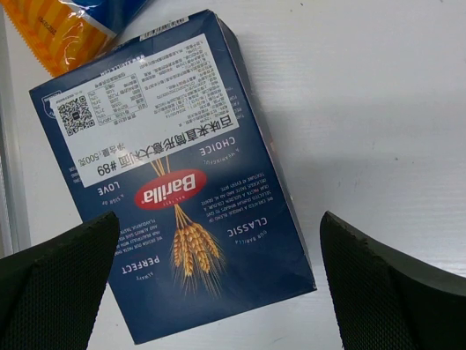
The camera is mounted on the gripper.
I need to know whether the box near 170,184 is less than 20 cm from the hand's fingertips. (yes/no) Yes
